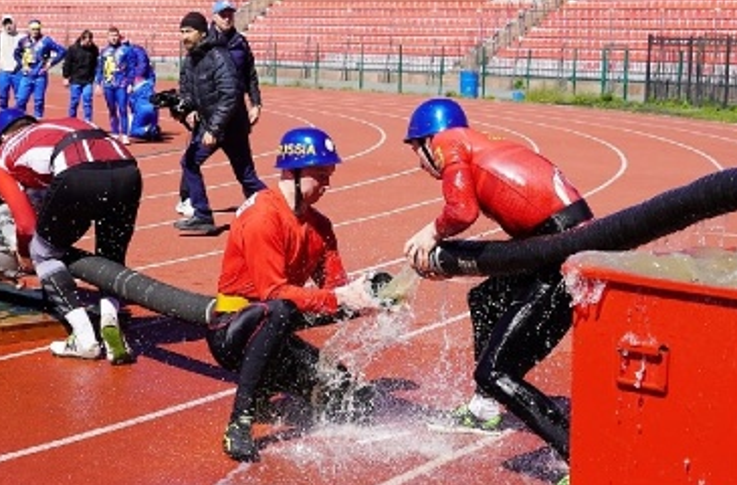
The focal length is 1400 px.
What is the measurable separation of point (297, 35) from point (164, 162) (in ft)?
99.1

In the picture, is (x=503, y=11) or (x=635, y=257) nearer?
(x=635, y=257)

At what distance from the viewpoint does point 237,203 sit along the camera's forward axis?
15063 mm

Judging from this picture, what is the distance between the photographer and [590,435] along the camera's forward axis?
424 centimetres

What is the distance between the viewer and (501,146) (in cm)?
589

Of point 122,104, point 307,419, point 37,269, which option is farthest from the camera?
point 122,104

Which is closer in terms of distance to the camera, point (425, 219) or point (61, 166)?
point (61, 166)

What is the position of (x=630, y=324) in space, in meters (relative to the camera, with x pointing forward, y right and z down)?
(4.05, 0.76, 0.24)

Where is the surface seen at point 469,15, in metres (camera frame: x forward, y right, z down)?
(45.91, 3.31, -7.49)

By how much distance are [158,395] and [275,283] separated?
124cm

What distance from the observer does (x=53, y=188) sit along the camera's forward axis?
25.7ft

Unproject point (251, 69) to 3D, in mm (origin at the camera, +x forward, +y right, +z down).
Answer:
(13003, -1064, -1585)

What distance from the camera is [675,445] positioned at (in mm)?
3980

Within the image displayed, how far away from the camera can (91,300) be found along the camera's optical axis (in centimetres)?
951

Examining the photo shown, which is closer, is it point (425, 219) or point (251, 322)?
point (251, 322)

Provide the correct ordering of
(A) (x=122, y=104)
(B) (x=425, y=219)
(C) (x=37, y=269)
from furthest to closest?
1. (A) (x=122, y=104)
2. (B) (x=425, y=219)
3. (C) (x=37, y=269)

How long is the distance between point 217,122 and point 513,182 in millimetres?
6829

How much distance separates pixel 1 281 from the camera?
9.38 m

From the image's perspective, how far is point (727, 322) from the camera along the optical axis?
3.78 meters

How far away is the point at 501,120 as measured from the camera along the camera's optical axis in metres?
29.9

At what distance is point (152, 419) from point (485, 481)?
188cm

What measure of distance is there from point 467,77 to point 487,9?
6.95 meters

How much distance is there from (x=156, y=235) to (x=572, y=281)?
8666 millimetres
